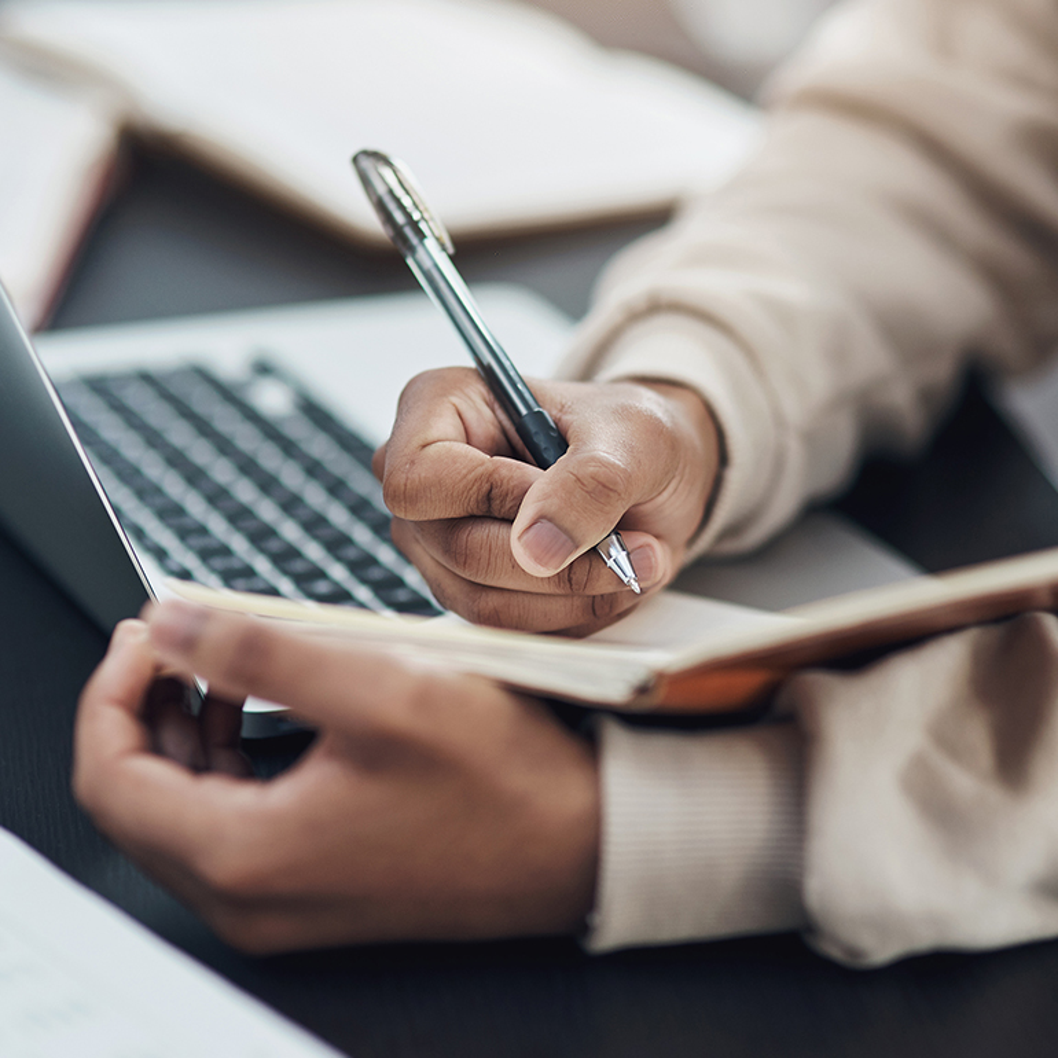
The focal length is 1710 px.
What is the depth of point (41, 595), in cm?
48.7
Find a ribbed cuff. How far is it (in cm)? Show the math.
Location: (723, 396)
Edge pixels: (649, 316), (761, 506)
Span in the image = sqrt((761 - 649)^2 + (506 - 316)^2) = 221 px
Real span: about 6.6 cm
Distance from the camera = focal length * real span / span in the image = 1710 * 6.6 / 221 = 51.1 cm
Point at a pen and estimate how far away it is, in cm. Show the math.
Location: (469, 320)
Edge pixels: (362, 151), (638, 592)
Span in the image = sqrt((638 - 362)^2 + (592 - 151)^2) = 520 px
Real span: about 13.6 cm
Distance from the camera = focal length * real span / span in the image = 1710 * 13.6 / 520 = 44.7 cm
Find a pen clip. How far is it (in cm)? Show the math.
Location: (397, 198)
Edge pixels: (357, 151), (449, 256)
Span in the image = sqrt((449 - 357)^2 + (256 - 151)^2) = 140 px
Real span: about 3.7 cm
Distance from the camera = focal length * real span / span in the image = 1710 * 3.7 / 140 = 45.2 cm
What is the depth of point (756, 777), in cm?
41.1
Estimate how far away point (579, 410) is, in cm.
44.4
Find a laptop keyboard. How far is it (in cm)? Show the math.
Location: (243, 484)
Edge pixels: (62, 382), (439, 610)
Span in the image = sqrt((439 - 62)^2 + (610 - 382)^2) = 441 px
Real span: about 13.7 cm
Distance from the camera = focal length * real span / span in the image = 1710 * 13.7 / 441 = 53.1 cm
